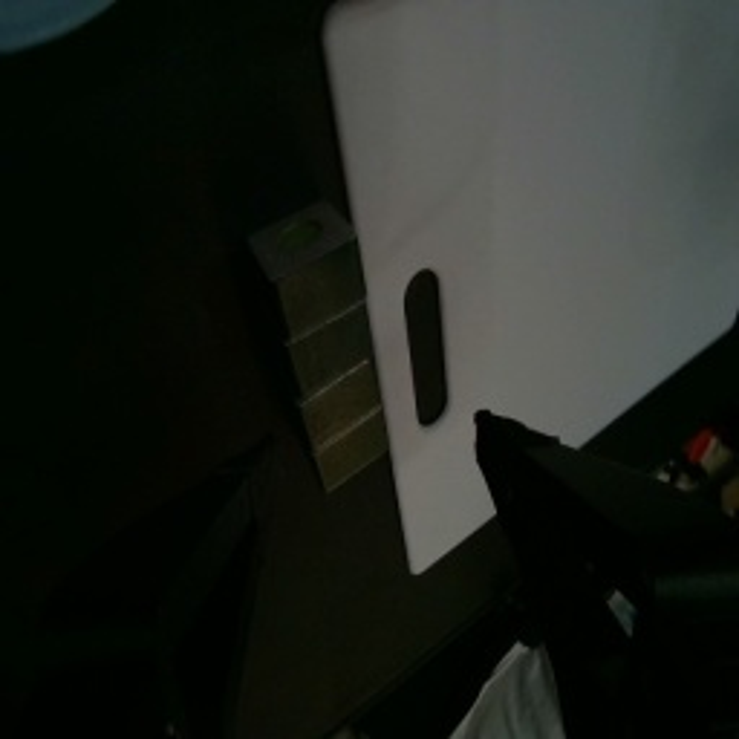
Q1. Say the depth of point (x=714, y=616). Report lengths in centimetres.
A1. Approximately 7.2 centimetres.

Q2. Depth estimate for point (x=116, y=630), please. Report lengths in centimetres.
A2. Approximately 6.9 centimetres.

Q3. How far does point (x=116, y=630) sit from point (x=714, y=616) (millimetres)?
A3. Approximately 94 millimetres.

